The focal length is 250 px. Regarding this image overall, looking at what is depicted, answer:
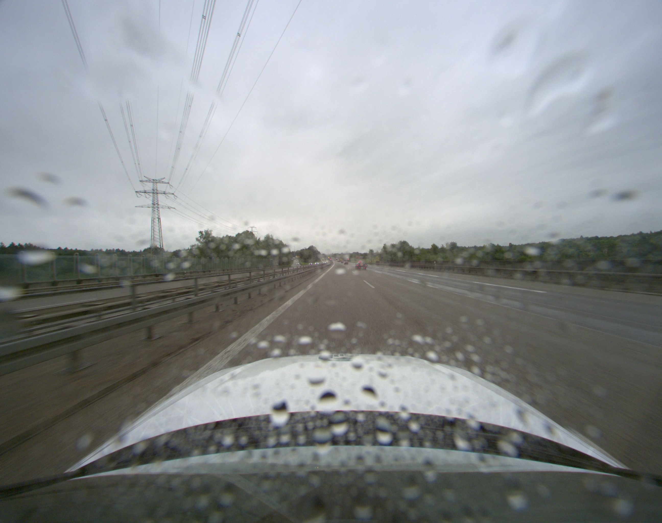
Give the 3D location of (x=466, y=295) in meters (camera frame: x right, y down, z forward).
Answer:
(5.76, 1.55, 10.89)

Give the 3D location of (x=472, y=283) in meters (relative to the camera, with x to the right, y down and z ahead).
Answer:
(9.42, 1.58, 17.03)

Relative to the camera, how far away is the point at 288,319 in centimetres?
672

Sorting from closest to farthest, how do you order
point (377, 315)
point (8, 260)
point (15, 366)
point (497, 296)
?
point (15, 366), point (377, 315), point (497, 296), point (8, 260)

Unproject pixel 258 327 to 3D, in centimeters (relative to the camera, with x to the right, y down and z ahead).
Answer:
(-189, 162, 604)

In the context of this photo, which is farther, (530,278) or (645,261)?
(530,278)

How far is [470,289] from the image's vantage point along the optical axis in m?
13.2

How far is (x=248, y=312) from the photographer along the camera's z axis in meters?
7.64

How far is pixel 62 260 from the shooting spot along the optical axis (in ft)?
74.4

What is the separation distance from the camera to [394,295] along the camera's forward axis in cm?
1144

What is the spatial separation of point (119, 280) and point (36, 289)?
868cm

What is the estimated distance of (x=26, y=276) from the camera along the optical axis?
1989 cm

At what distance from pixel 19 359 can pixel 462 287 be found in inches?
609

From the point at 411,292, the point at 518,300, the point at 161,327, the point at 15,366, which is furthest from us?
the point at 411,292

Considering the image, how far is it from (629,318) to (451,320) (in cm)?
451

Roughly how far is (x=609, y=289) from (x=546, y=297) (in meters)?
5.69

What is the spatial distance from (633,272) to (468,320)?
45.9 feet

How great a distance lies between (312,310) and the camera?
320 inches

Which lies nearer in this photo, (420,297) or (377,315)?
(377,315)

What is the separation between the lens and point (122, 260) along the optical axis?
2864 cm

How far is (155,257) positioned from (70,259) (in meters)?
10.5

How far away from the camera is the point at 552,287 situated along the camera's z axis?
45.6 feet

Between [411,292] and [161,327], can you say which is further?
[411,292]
